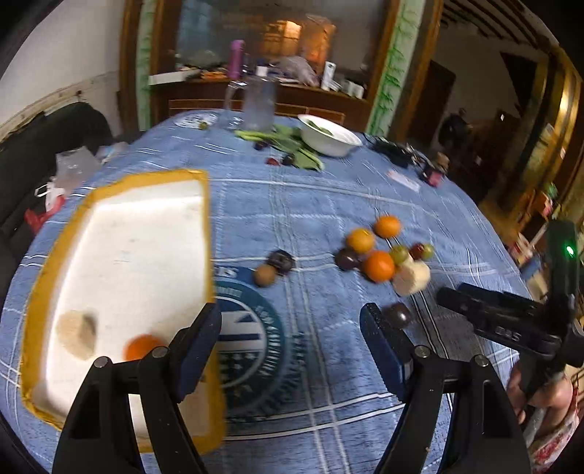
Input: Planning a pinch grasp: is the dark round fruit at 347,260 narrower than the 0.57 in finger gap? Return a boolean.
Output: false
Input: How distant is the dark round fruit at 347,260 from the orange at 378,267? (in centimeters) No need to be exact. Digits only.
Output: 3
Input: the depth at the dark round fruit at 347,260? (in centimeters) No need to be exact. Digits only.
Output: 23
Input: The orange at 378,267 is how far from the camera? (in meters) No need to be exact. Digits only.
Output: 0.22
